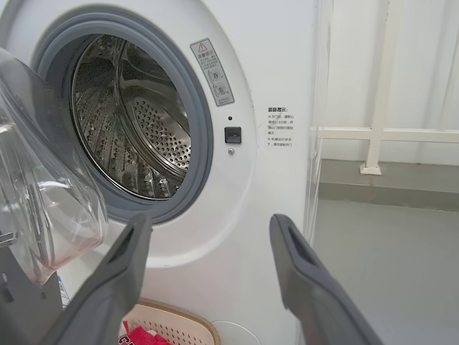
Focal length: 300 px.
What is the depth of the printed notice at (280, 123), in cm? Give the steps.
Real span ≈ 4.7 cm
Endpoints: (280, 107), (280, 147)
Apparent span = 147 - 107 = 40 px
Distance from the camera = focal length · real span / apparent span = 300 · 4.7 / 40 = 35.2 cm
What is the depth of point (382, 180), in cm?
115.0
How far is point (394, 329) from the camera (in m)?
0.65
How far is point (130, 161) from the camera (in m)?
0.86
